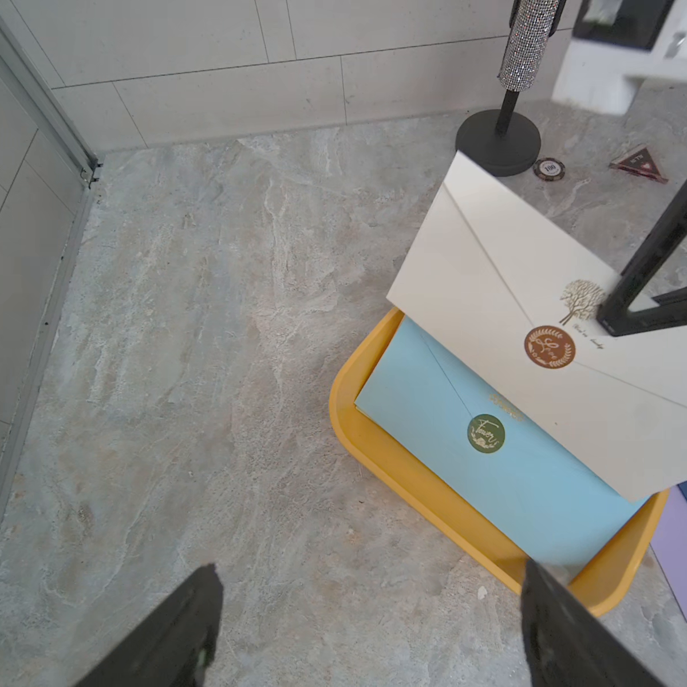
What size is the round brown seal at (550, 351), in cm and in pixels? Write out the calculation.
Actual size ≈ 2.6 cm
Endpoints: (550, 326), (550, 368)
Size in the image = 368 - 326 = 42 px
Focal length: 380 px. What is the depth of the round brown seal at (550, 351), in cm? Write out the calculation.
Distance from the camera = focal length × actual size / size in the image = 380 × 2.6 / 42 = 23.5 cm
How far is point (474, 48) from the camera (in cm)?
50.1
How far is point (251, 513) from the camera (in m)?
0.332
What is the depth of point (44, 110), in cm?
49.8
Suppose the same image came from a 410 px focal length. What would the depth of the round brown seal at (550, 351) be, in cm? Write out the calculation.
Distance from the camera = focal length × actual size / size in the image = 410 × 2.6 / 42 = 25.4 cm
